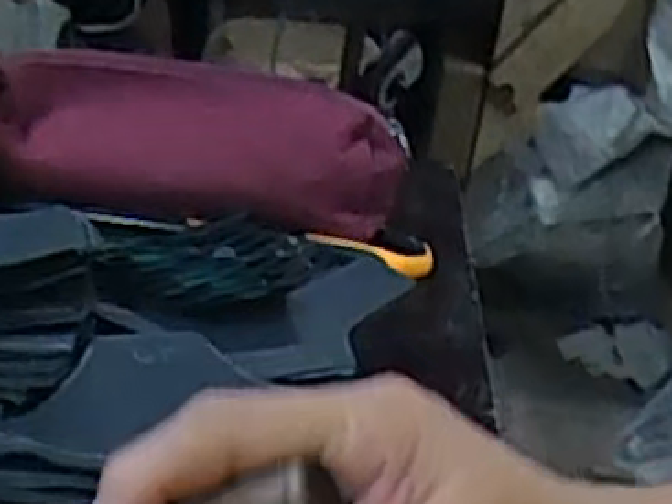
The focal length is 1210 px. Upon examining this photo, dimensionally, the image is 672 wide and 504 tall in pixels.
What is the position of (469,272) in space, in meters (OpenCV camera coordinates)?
(0.069, 0.011, 0.635)

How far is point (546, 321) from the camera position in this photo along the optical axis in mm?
1999

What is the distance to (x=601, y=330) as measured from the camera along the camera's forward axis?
6.548 ft

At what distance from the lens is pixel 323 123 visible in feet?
2.05

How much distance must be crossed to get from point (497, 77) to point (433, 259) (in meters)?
1.33

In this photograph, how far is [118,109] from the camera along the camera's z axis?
625 mm

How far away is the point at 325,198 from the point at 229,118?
2.51 inches

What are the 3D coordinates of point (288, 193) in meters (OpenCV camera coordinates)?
(-0.024, -0.030, 0.621)

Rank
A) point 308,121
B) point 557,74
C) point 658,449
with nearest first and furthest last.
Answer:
point 308,121
point 658,449
point 557,74

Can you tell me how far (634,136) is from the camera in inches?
76.55

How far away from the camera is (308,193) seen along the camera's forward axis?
62.3 centimetres

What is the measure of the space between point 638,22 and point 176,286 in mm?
1492

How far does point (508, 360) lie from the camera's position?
1.96 metres

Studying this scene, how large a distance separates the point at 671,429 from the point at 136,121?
130.5cm

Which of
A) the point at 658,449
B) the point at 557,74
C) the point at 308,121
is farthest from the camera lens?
the point at 557,74

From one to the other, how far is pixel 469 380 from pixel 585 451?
1392mm

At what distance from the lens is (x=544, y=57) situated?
1.90m

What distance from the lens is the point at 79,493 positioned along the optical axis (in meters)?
0.38

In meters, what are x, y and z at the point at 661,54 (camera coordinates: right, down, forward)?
(0.485, -0.295, 1.877)

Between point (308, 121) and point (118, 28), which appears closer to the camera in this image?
point (308, 121)

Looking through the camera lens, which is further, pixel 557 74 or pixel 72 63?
pixel 557 74

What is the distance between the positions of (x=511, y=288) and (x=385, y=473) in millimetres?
1744

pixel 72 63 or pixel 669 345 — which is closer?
pixel 72 63
